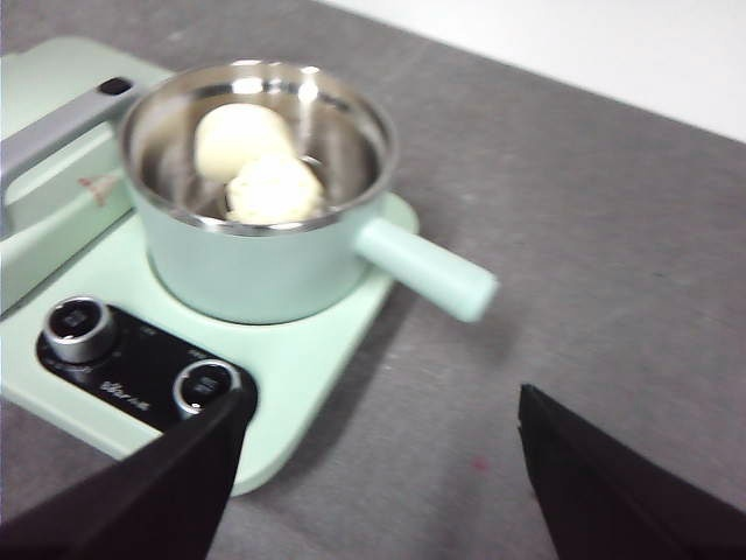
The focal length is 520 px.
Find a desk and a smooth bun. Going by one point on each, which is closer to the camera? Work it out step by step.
Desk: at (583, 235), depth ≈ 50.7 cm
Smooth bun: at (239, 133), depth ≈ 33.2 cm
Comparison: 33.2 < 50.7
Closer: smooth bun
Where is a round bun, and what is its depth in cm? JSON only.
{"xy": [275, 188], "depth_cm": 31.2}
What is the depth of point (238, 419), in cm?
11.6
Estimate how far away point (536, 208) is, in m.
0.53
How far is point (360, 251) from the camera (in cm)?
30.8
